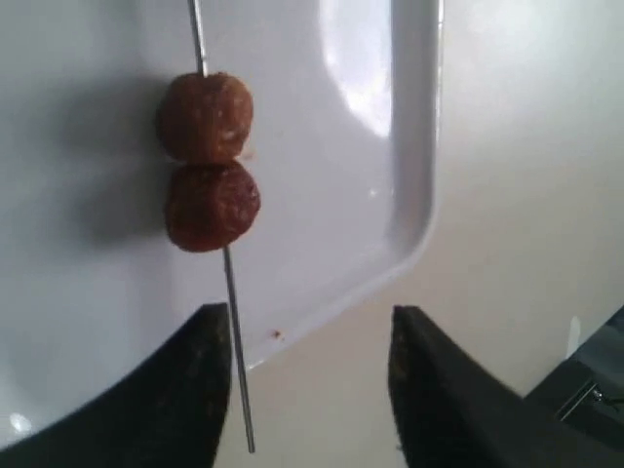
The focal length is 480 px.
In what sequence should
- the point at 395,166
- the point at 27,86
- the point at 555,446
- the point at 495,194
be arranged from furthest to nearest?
the point at 495,194, the point at 395,166, the point at 27,86, the point at 555,446

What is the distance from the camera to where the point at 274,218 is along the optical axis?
0.578 ft

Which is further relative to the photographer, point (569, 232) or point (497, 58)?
point (569, 232)

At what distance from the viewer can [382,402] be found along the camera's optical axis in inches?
10.19

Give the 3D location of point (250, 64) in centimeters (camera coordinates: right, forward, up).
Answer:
(-1.9, 15.2, 4.7)

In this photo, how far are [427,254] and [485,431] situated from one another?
173 millimetres

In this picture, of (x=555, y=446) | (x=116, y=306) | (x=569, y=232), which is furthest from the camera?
(x=569, y=232)

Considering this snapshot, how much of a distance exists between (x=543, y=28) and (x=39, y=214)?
0.25 metres

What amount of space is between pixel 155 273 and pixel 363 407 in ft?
0.48

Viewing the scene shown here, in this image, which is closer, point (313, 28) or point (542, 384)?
point (313, 28)

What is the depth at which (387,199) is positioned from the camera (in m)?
0.21

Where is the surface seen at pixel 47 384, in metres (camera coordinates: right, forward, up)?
(-0.076, 0.141, -0.050)

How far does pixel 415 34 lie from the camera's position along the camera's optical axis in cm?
19.0

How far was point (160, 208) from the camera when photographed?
0.483ft

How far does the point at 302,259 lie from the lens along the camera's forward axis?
191 millimetres

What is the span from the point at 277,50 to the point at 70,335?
0.353ft

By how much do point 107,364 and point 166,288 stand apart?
0.03 meters

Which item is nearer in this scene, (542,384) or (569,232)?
(569,232)

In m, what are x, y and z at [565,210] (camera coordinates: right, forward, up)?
(0.175, 0.333, 0.001)

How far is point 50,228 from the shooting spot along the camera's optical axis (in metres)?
0.13

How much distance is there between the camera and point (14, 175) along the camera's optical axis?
0.12 metres

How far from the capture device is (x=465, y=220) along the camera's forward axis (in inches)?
10.21

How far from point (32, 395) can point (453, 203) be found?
196 mm
